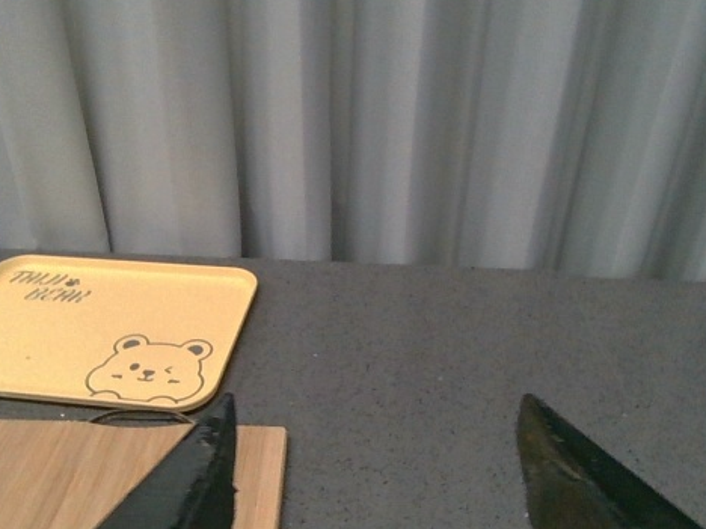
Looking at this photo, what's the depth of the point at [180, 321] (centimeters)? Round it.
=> About 59 centimeters
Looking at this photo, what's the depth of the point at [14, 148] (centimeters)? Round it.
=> About 63 centimeters
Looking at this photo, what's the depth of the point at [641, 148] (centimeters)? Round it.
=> About 66 centimeters
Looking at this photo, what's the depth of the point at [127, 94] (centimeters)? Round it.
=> About 62 centimeters
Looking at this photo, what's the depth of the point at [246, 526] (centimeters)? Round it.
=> About 38 centimeters
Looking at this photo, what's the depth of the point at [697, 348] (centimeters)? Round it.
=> About 60 centimeters
